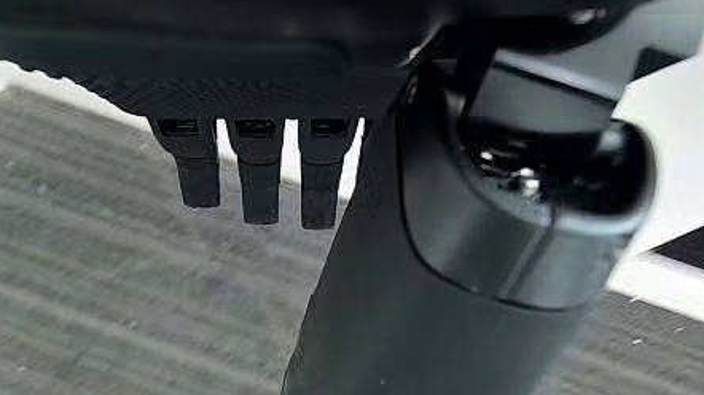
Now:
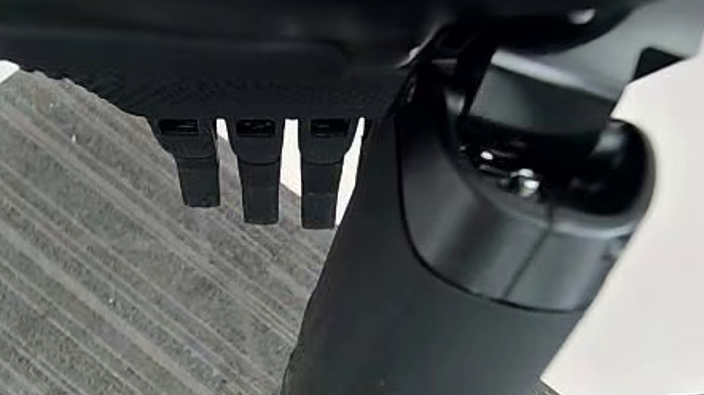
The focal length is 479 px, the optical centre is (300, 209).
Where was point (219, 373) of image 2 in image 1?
[254, 358]
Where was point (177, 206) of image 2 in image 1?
[166, 216]
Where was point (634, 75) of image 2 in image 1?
on the gripper
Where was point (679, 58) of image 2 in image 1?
on the gripper
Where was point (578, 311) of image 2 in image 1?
on the gripper
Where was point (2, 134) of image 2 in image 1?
out of view
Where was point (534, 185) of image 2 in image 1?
on the gripper
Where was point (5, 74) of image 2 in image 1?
out of view
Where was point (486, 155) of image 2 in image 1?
on the gripper
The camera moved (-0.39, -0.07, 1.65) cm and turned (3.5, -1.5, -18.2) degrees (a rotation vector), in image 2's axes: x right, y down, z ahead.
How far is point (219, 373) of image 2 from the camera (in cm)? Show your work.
Match in image 1: (254, 358)
Lens distortion: small
Corrected for the turn = (254, 358) rotated by (-3.5, 1.5, 18.2) degrees = (216, 369)
Disparity in y = 369 - 373 = -4 px, too small to triangulate
Estimated depth ≈ 54.4 cm
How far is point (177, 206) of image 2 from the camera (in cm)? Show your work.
Match in image 1: (166, 216)
Lens distortion: small
Corrected for the turn = (166, 216) rotated by (-3.5, 1.5, 18.2) degrees = (179, 205)
Disparity in x = 179 - 177 = 2 px, too small to triangulate
Estimated depth ≈ 60.5 cm
